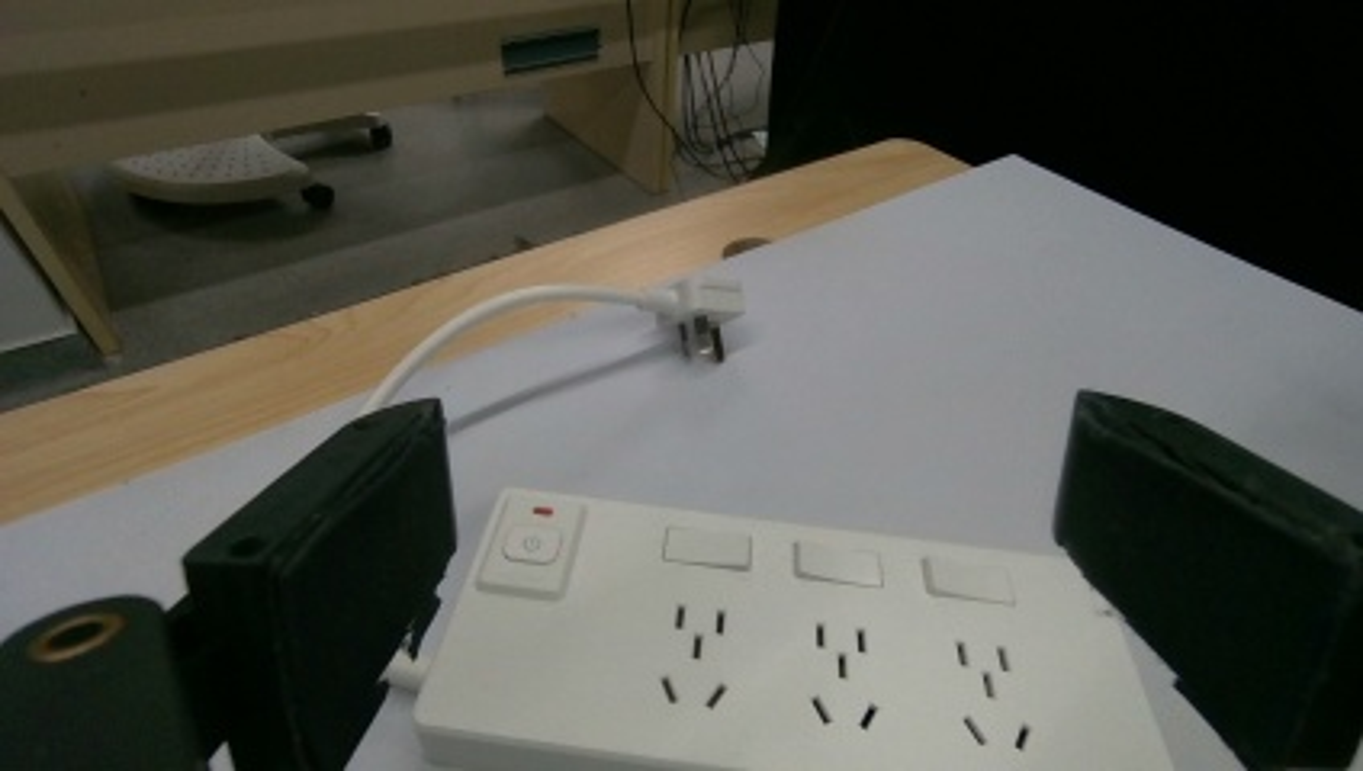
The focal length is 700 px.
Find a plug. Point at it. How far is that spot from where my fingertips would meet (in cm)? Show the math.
Where the fingertips would meet: pixel (741, 432), depth: about 11.4 cm
Plug: pixel (702, 310), depth: about 32.3 cm
Forward = object depth - fingertip depth = 32.3 - 11.4 = 20.9 cm
Right of the fingertips: about 0.0 cm
Down from the fingertips: about -4.3 cm
Total distance = sqrt(forward^2 + right^2 + down^2) = sqrt(20.9^2 + 0.0^2 + (-4.3)^2) = 21.3 cm
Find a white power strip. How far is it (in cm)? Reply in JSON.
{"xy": [673, 637], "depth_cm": 21.3}
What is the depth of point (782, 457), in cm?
30.2
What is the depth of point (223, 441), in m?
0.317
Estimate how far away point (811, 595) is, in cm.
22.7
